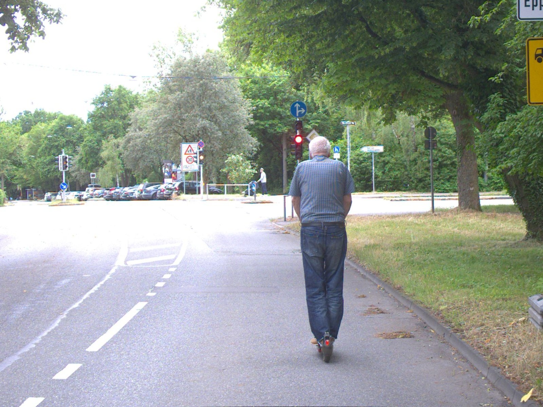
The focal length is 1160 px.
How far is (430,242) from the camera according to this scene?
2226 centimetres

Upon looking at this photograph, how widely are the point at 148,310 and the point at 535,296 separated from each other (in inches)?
178

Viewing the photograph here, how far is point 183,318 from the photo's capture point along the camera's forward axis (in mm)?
13198

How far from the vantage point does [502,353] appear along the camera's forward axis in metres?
9.43

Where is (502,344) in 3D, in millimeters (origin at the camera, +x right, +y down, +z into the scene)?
(1931, 1173, 9719)

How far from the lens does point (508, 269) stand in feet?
54.4

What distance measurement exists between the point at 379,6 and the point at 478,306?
7.71m

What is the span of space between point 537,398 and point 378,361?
2.39 m

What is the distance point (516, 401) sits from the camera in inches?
316

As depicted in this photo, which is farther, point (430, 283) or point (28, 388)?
point (430, 283)

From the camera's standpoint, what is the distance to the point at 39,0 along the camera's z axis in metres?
23.9

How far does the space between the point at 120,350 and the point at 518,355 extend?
142 inches

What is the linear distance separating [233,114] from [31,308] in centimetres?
6623

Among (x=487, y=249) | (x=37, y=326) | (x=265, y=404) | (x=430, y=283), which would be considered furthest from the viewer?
(x=487, y=249)

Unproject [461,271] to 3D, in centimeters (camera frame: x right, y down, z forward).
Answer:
(271, 97, 1660)

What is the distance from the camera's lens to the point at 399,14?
22.9 m

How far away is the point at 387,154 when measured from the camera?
239 feet

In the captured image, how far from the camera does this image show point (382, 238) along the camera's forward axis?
24.5m

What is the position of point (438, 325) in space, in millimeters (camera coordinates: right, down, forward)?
(1772, 1287, 12290)

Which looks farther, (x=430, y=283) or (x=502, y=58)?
(x=502, y=58)

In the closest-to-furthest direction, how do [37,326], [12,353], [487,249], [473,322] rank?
[12,353]
[473,322]
[37,326]
[487,249]

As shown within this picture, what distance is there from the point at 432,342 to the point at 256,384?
2.92 m
